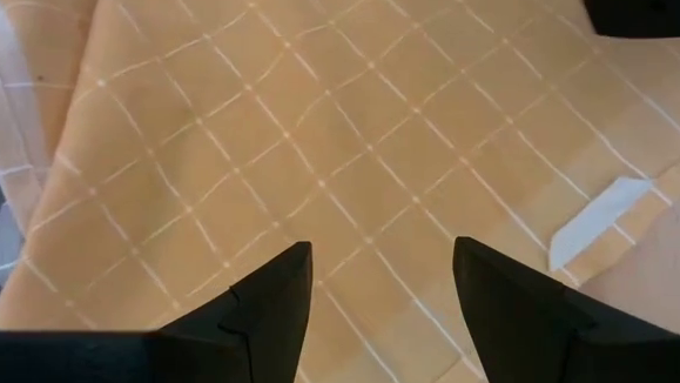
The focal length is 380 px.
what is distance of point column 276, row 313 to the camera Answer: 7.1 cm
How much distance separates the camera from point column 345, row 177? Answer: 19.1 cm
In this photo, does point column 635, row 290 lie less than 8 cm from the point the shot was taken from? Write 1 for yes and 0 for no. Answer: 0
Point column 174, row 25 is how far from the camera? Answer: 21.5 cm
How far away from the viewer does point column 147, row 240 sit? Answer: 19.1 cm
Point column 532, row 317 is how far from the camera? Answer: 6.7 cm
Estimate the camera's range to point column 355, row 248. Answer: 18.3 cm
